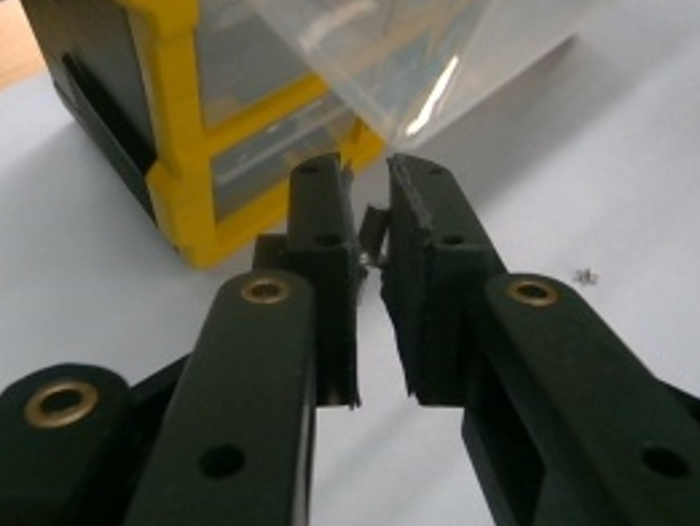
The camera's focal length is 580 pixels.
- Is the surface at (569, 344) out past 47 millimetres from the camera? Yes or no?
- yes
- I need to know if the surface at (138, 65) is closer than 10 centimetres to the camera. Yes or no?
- no
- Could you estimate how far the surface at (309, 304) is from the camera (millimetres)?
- around 79 millimetres
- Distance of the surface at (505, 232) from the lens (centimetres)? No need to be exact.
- around 41 centimetres
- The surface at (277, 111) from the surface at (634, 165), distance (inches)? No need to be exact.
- around 12 inches
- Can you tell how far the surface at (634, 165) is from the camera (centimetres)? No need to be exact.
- around 46 centimetres
